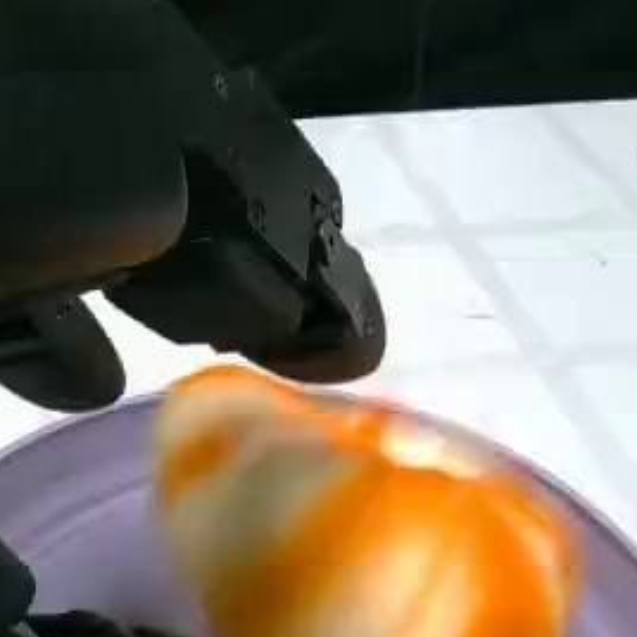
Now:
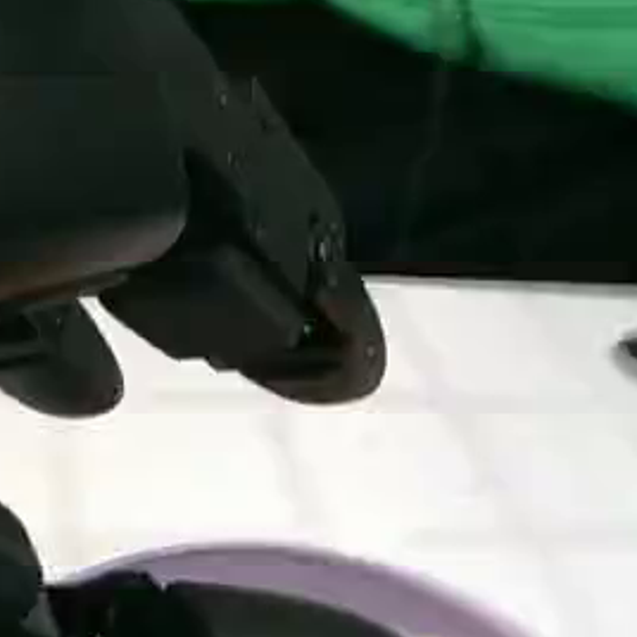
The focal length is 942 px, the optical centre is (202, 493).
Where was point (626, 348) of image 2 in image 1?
out of view
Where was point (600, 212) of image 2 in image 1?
[634, 23]
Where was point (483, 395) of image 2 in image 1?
[499, 222]
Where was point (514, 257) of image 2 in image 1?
[542, 85]
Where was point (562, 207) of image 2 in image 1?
[591, 23]
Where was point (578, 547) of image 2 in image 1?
[603, 368]
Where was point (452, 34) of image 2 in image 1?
out of view
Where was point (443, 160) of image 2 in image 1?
out of view
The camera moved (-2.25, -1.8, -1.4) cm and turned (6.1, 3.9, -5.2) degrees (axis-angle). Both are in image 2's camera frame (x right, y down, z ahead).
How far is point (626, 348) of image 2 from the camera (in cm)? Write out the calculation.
In image 1: out of view, so can't triangulate
Estimated depth ≈ 50.7 cm
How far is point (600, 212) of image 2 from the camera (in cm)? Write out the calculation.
In image 1: (634, 23)
Lens distortion: too large to triangulate
Estimated depth ≈ 75.9 cm
